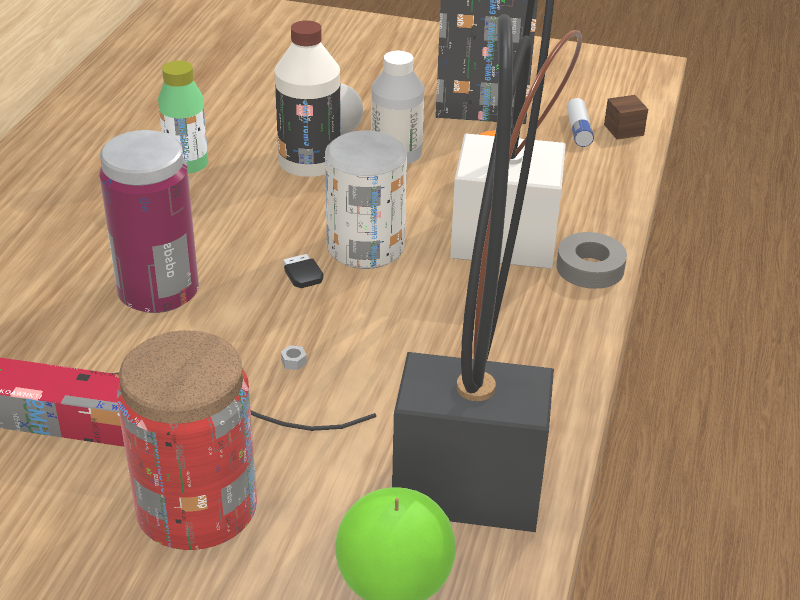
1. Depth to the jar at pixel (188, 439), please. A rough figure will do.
826 mm from the camera.
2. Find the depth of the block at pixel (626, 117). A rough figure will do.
Roughly 1349 mm.
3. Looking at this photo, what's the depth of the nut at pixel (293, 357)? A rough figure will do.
Roughly 1068 mm.
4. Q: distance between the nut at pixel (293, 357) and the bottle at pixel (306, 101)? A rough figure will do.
approx 298 mm
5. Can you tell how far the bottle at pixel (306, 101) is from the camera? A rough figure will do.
Close to 1238 mm.
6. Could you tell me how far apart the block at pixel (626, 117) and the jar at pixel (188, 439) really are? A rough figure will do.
Best guess: 710 mm.
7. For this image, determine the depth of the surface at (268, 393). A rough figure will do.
About 1032 mm.
